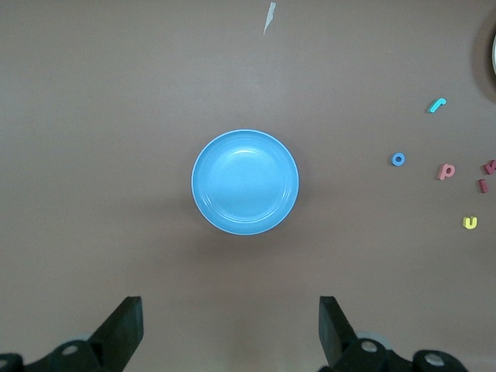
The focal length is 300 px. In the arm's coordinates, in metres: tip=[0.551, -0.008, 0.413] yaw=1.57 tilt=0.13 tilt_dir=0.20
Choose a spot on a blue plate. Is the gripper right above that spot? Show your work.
Blue plate: pixel (245, 170)
Going straight down, the gripper lands at: (239, 175)
Error right in the image ≈ 0.012 m
Error up in the image ≈ 0.009 m
Image right, in the arm's axes = (cos(yaw), sin(yaw)) = (cos(1.57), sin(1.57)) = (0.001, 1.000)
Image up, in the arm's axes = (-sin(yaw), cos(yaw)) = (-1.000, 0.001)
Move = error right × image right + error up × image up = 0.012 × (0.001, 1.000) + 0.009 × (-1.000, 0.001) = (-0.009, 0.012) m
New position = tip + move = (0.551, -0.008) + (-0.009, 0.012) = (0.542, 0.004) m
Distance to move = √((-0.009)² + 0.012²) = 0.015 m
Lined up (within 0.02 m)? 0.015 < 0.02, so yes
